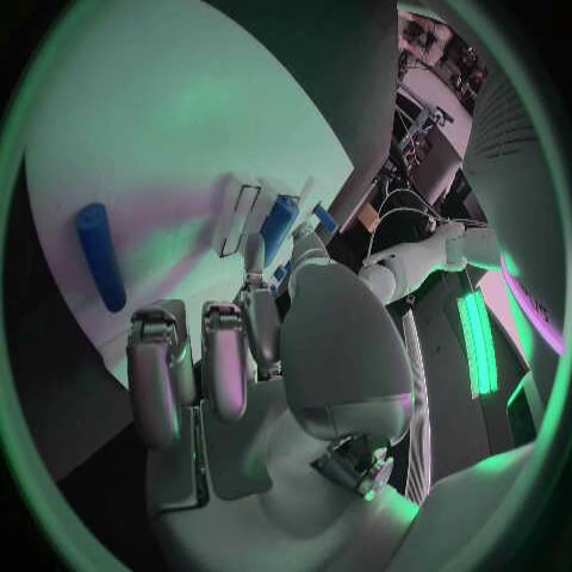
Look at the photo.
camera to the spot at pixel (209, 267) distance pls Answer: 13.7 centimeters
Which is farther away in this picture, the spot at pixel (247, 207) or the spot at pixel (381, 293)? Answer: The spot at pixel (381, 293)
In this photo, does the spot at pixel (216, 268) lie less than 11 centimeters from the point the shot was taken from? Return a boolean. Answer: False
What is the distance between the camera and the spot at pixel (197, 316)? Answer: 17.4 centimeters
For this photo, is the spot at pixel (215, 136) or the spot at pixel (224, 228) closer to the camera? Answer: The spot at pixel (215, 136)
